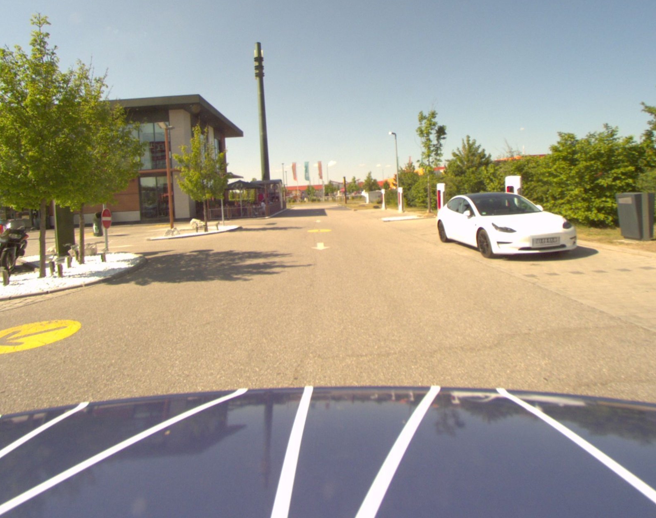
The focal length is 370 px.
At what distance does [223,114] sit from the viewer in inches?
1250

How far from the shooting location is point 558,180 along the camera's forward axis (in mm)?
12443

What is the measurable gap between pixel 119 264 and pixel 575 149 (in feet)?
47.0

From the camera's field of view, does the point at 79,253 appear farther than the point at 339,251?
No

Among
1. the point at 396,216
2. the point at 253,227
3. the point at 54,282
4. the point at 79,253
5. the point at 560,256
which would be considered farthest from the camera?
the point at 396,216

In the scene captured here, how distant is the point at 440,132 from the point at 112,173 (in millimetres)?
17636

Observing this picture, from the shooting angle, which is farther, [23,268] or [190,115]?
[190,115]

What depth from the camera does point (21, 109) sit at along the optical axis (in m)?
5.78

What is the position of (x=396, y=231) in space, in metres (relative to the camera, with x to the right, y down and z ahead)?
(2.80, -1.19, 15.79)

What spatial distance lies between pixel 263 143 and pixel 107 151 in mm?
35826

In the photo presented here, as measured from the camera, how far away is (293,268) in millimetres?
8694

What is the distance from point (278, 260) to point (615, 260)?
24.3 ft

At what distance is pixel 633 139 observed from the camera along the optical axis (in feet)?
36.7

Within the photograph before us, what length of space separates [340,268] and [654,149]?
10.0 meters

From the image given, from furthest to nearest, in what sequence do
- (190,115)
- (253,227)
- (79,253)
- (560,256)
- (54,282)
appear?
(190,115) → (253,227) → (79,253) → (560,256) → (54,282)

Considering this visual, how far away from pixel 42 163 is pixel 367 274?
6.39 meters

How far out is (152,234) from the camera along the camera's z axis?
20.2 metres

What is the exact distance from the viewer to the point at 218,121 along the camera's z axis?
32.2 m

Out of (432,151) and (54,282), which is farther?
(432,151)

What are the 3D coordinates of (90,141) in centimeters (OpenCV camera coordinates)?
(-490, -238, 715)

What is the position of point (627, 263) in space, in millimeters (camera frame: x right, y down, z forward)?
(5865, 33, 7801)

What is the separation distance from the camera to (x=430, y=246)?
11.6 m

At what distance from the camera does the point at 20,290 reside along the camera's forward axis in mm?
7227
